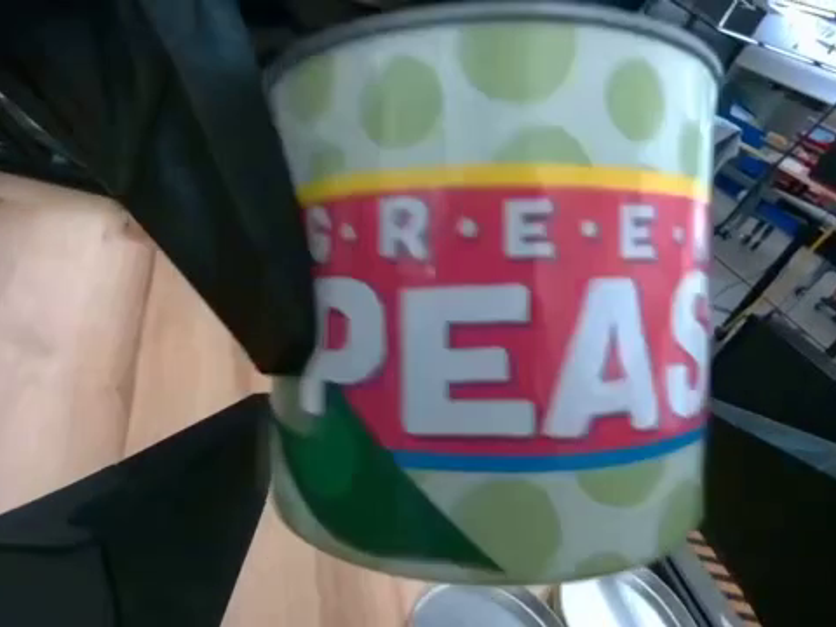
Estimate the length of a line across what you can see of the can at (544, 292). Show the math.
True size ≈ 4.6 cm
Edges: (316, 292), (704, 292)
Size in the image = 704 - 316 = 388 px
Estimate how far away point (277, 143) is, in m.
0.069
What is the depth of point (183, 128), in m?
0.067
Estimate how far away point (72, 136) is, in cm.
8.2
